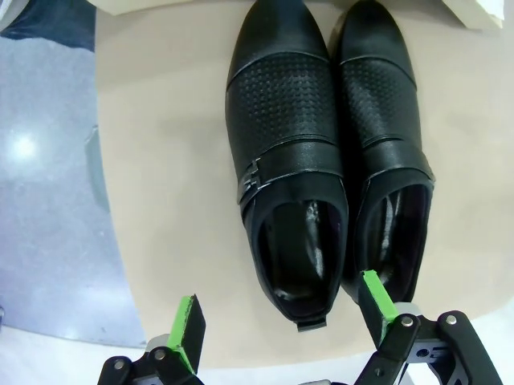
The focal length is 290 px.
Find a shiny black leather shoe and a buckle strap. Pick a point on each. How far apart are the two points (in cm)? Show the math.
Shiny black leather shoe: at (281, 103), depth ≈ 19.6 cm
Buckle strap: at (293, 158), depth ≈ 18.1 cm
Difference across the image ≈ 4.3 cm
Depth difference = 19.6 - 18.1 = 1.5 cm
Straight-line distance = sqrt(difference across the image^2 + depth difference^2) = sqrt(4.3^2 + 1.5^2) = 4.6 cm
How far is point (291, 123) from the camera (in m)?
0.190
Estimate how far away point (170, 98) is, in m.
0.240
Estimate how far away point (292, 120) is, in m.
0.190
